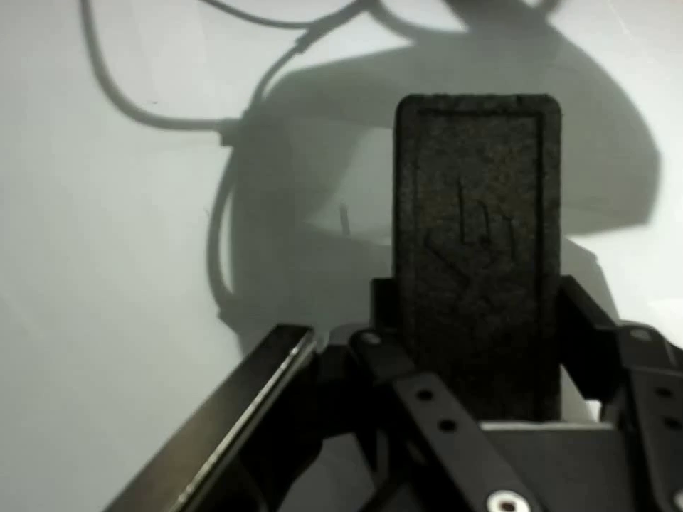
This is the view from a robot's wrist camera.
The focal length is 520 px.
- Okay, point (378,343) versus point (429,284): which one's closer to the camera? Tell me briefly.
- Weighing point (378,343) against point (429,284) for camera distance, the nearer is point (378,343).
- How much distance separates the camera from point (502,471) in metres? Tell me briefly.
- The camera is separated from point (502,471) by 0.073 m.
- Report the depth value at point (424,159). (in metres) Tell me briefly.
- Point (424,159) lies at roughly 0.162 m from the camera.
